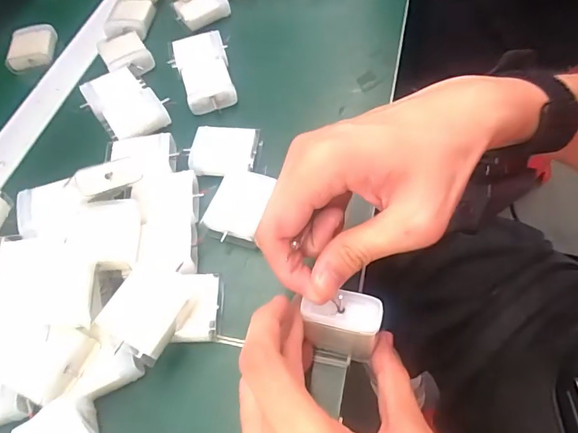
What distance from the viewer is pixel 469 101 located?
0.240 metres

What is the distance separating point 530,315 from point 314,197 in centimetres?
32.3

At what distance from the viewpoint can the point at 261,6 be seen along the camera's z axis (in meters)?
0.476

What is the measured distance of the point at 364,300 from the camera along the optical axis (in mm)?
235

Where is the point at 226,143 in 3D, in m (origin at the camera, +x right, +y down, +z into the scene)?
(-0.049, -0.058, 0.356)

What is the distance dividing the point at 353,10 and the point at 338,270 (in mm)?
348

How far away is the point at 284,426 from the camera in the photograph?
0.583 feet

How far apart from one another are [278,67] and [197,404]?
289 millimetres

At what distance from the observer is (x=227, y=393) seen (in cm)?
26.7

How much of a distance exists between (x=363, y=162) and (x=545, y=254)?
1.052 ft

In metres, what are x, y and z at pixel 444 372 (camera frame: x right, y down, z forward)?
(0.175, 0.175, 0.507)

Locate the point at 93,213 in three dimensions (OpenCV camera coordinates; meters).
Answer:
(-0.128, -0.002, 0.296)

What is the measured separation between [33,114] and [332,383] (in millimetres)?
356

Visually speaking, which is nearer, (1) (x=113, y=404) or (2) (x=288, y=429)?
(2) (x=288, y=429)

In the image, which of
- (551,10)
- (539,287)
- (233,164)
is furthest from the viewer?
(551,10)

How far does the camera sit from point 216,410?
0.861ft

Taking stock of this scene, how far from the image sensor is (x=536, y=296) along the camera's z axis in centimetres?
43.0

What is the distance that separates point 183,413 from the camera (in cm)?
26.2

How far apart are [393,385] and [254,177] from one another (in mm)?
169

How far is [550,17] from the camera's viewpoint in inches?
27.69

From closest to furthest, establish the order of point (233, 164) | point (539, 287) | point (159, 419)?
point (159, 419)
point (233, 164)
point (539, 287)

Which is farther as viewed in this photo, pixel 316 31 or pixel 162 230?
pixel 316 31
